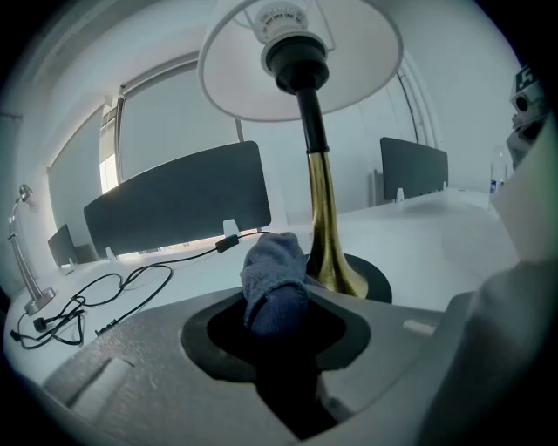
<question>Between the spot at (235, 280) and the spot at (224, 306), what's closest to the camera?</question>
<answer>spot at (224, 306)</answer>
<question>I'd like to know how much farther the spot at (200, 145) is than the spot at (298, 142) from where the camera is. Use meters. Just the number.</question>
<answer>0.076</answer>
<question>distance camera the spot at (248, 165)
Use meters. Just the number.</question>
<answer>0.325</answer>
<question>How far off is the spot at (385, 253) from whoever took this picture? Use meters. Just the number.</question>
<answer>0.182</answer>
<question>I'd like the distance from the camera to the spot at (233, 271). Use meters. Just the number.</question>
<answer>0.214</answer>
<question>Please determine how far apart the spot at (248, 165) and the spot at (233, 271) are. Use meters. Just the number.</question>
<answer>0.259</answer>
